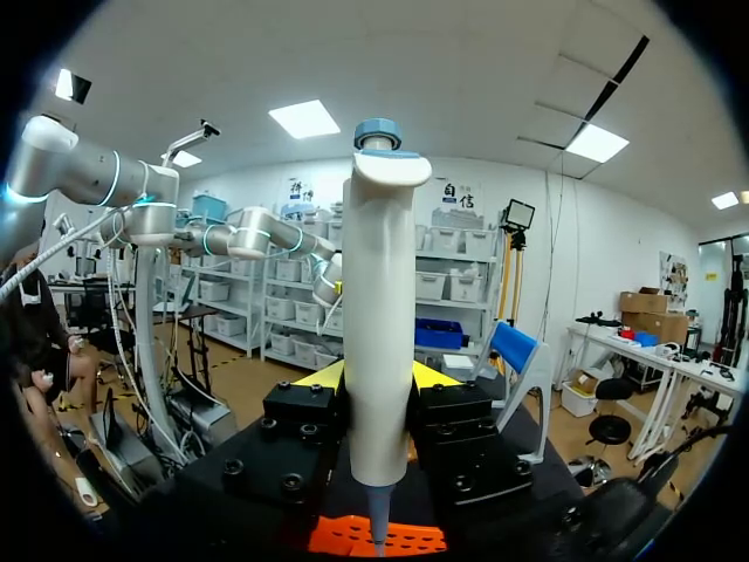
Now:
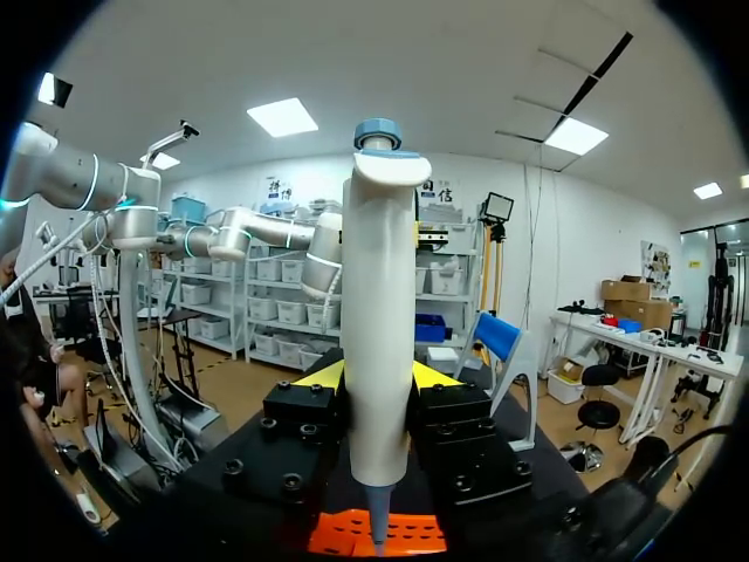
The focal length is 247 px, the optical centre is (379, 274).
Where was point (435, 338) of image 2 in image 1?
[452, 345]
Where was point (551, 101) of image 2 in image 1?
[572, 106]
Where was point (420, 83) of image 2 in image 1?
[442, 87]
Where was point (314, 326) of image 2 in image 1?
[331, 328]
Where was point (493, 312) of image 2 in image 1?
[511, 321]
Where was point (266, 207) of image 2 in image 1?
[287, 208]
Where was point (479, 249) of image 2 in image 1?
[499, 257]
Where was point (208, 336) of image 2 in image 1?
[224, 333]
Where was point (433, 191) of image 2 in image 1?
[455, 197]
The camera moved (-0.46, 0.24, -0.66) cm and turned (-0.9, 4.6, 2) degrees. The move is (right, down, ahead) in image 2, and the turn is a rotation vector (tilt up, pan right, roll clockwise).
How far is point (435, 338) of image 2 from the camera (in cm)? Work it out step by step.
In image 1: (452, 345)
Lens distortion: small
With the camera's turn undone = (452, 345) rotated by (0.9, -4.6, -2) degrees = (433, 337)
Shift in x = 433 - 435 = -2 px, too small to triangulate
Estimated depth: about 208.4 cm
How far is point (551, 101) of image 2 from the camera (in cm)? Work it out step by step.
In image 1: (572, 106)
Lens distortion: too large to triangulate
Estimated depth: about 129.8 cm
